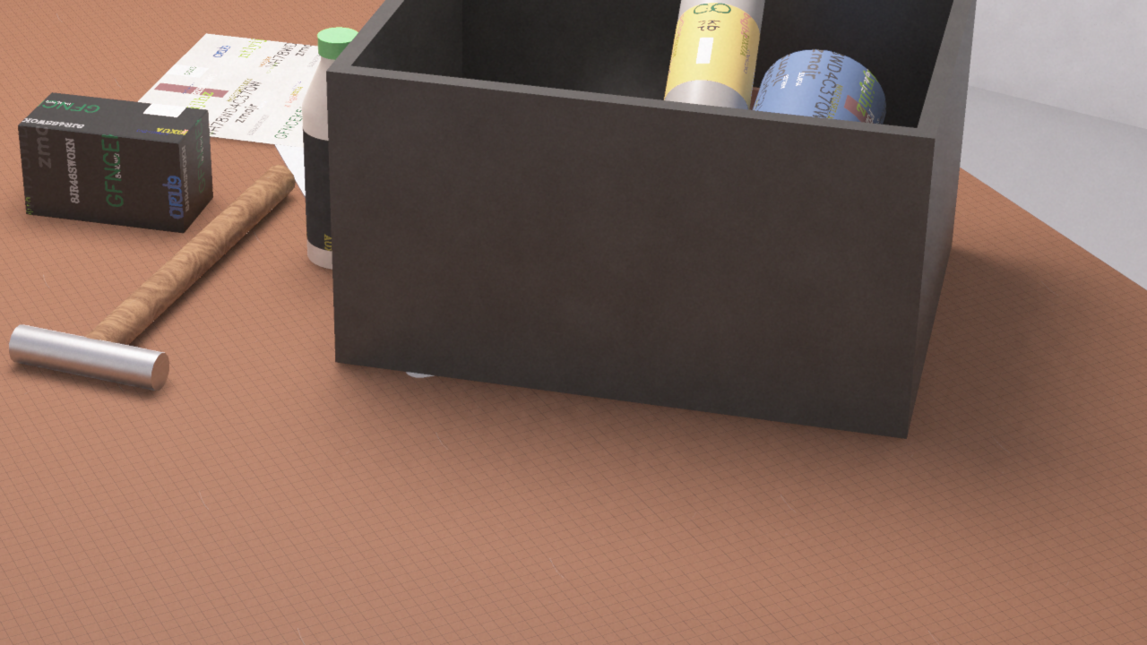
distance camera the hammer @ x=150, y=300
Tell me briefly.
1.79 metres from the camera.
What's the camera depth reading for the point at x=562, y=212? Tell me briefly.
1.66 metres from the camera.
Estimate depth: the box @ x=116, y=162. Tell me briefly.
About 1.92 metres from the camera.
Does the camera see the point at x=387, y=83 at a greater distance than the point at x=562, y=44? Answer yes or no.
No.
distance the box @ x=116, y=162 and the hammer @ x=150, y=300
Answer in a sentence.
It comes to 0.17 metres.
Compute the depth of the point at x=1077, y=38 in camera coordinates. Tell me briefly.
Around 4.47 metres.
